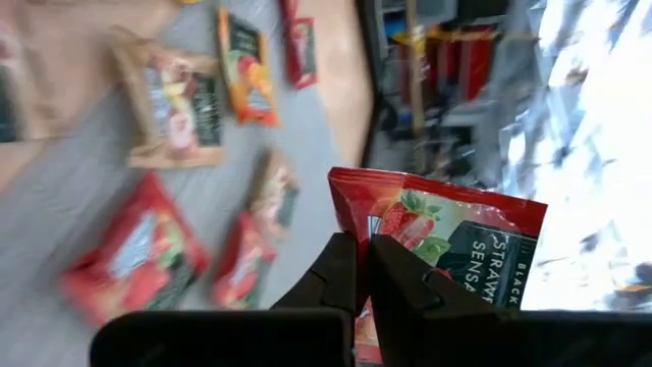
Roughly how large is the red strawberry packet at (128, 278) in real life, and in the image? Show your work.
True span ≈ 6.0 cm
Endpoints: (93, 321), (180, 216)
Apparent span = √((180 − 93)² + (321 − 216)²) = 136 px
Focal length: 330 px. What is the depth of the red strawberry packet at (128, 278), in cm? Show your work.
Depth = focal length × true span ÷ apparent span = 330 × 6.0 ÷ 136 = 14.6 cm
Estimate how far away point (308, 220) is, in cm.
36.5
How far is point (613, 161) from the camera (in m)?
3.420
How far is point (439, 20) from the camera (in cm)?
199.8
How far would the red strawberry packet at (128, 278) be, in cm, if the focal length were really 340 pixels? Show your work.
Depth = focal length × true span ÷ apparent span = 340 × 6.0 ÷ 136 = 15.0 cm
